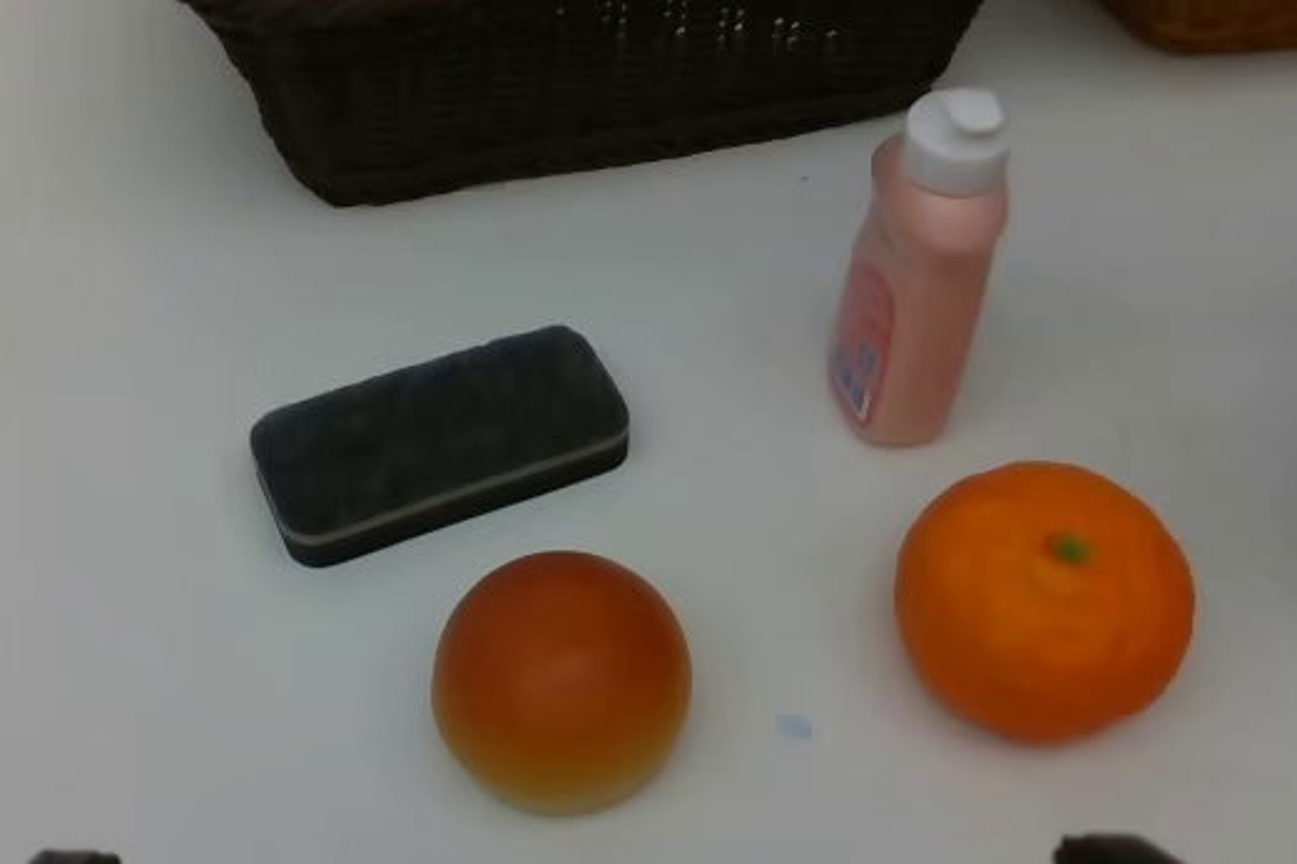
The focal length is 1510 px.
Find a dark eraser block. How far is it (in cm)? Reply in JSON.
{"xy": [439, 444], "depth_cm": 41.9}
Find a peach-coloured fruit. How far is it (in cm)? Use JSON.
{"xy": [563, 678], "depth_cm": 33.8}
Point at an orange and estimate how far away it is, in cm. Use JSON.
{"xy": [1044, 596], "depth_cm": 35.1}
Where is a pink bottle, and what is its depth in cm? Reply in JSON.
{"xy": [922, 295], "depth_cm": 38.7}
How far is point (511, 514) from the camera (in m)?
0.424
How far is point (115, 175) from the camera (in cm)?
51.8
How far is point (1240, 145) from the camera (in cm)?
54.1
